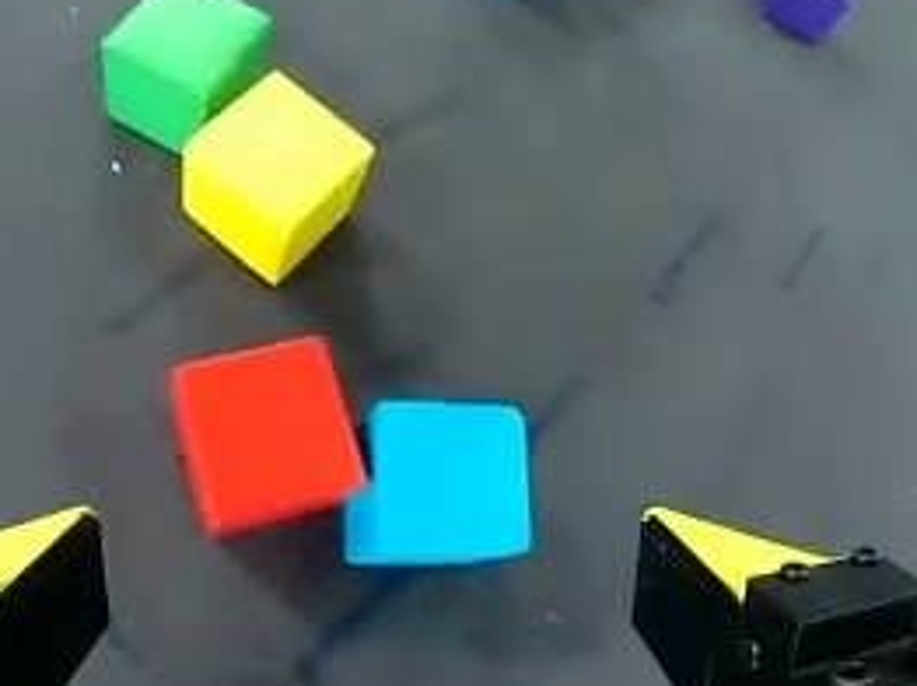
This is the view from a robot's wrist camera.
Input: Listing the green cube at pixel (190, 43) and the blue cube at pixel (449, 463) by position from left to right, someone accidentally reversed the order. Which ended up last, the green cube at pixel (190, 43) or the blue cube at pixel (449, 463)?
Output: the green cube
Input: If this photo were rotated a quarter turn counterclockwise, would the blue cube at pixel (449, 463) end up above or below the green cube at pixel (190, 43)?
Output: above
